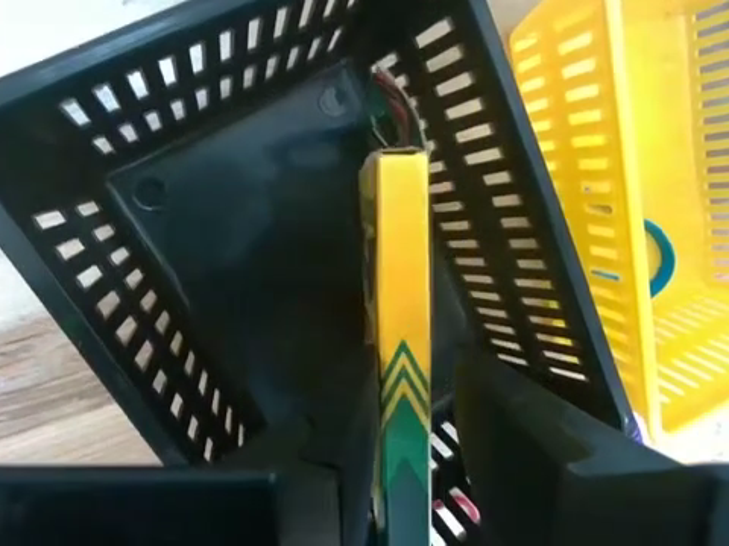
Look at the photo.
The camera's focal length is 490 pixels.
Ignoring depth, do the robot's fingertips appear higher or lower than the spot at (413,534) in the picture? higher
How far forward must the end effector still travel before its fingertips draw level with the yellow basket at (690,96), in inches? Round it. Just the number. 5
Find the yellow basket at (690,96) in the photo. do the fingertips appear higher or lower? lower
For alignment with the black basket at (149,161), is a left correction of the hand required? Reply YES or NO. YES
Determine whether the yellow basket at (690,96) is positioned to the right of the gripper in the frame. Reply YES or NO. YES
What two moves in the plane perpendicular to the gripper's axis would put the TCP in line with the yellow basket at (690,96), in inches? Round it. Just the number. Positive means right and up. 5, 2
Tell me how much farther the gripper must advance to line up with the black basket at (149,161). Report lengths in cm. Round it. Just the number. 4
